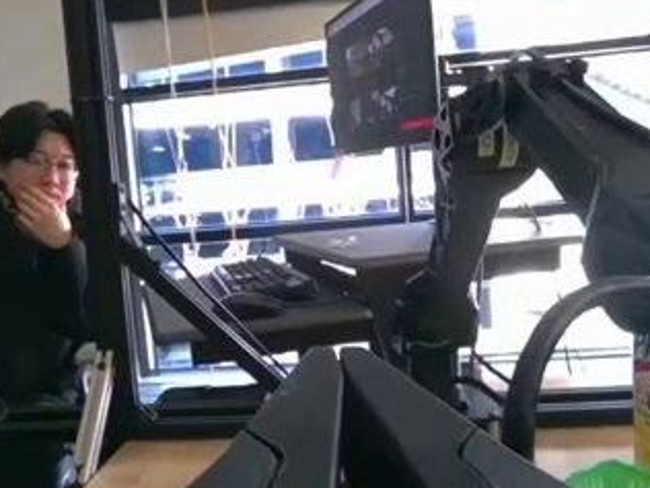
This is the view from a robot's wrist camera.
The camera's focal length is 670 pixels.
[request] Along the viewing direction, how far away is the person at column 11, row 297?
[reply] Around 147.2 centimeters.
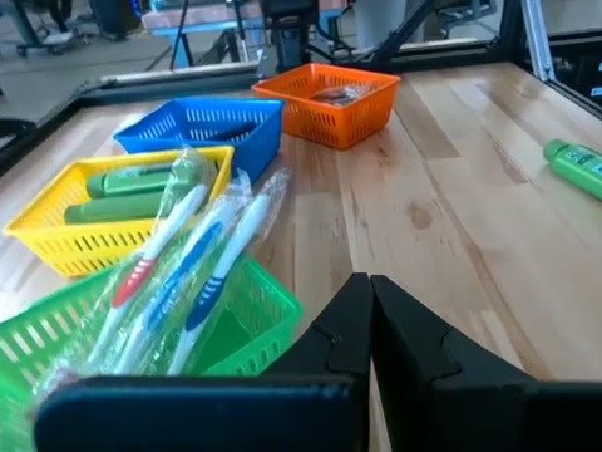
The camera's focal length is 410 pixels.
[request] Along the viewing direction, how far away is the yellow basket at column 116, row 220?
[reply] Around 32.0 centimeters.
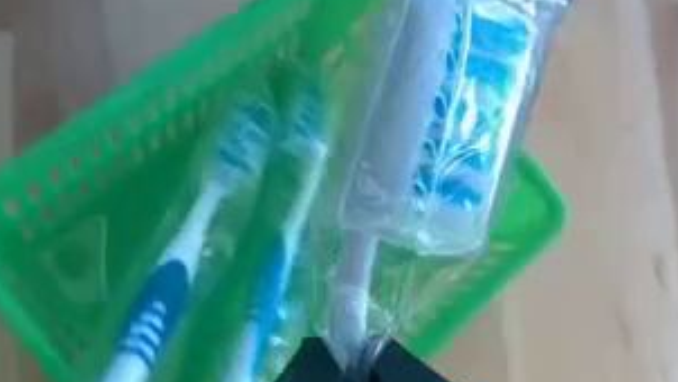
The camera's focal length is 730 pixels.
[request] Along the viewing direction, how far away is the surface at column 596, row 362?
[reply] Around 29.4 centimeters.
